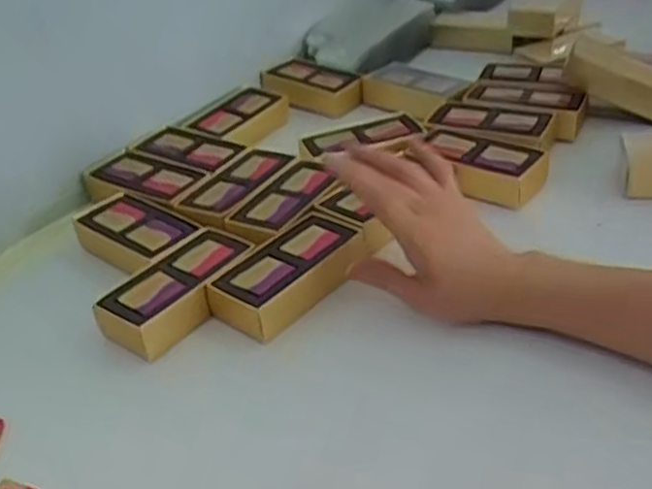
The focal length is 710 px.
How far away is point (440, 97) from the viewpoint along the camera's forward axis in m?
0.728

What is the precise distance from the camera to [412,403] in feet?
1.535

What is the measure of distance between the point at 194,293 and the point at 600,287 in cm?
27.5

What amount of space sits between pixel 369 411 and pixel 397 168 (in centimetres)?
16.8

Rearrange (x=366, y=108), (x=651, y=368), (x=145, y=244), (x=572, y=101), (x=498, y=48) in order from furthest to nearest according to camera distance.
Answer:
(x=498, y=48) → (x=366, y=108) → (x=572, y=101) → (x=145, y=244) → (x=651, y=368)

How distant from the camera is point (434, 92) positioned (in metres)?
0.742

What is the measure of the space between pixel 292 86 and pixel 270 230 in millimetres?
280

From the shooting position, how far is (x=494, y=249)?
1.573ft

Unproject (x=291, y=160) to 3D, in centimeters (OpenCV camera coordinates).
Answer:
(-3.2, -7.8, 66.3)

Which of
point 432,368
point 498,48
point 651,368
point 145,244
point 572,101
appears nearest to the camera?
point 651,368

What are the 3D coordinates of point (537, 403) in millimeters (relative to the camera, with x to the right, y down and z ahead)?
(134, 101, 450)

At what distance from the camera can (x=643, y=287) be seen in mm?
431

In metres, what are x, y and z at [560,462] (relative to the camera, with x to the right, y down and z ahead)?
(0.145, 0.134, 0.437)

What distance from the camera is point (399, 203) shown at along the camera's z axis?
473 mm

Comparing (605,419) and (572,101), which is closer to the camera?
(605,419)

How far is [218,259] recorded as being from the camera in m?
0.538

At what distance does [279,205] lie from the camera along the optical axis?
0.591 metres

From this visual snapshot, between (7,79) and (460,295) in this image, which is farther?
(7,79)

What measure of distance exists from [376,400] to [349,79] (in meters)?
0.427

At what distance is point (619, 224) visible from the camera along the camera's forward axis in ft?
1.855

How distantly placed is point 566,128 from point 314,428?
0.406 m

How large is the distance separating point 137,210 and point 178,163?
0.077 metres

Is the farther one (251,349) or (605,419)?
(251,349)
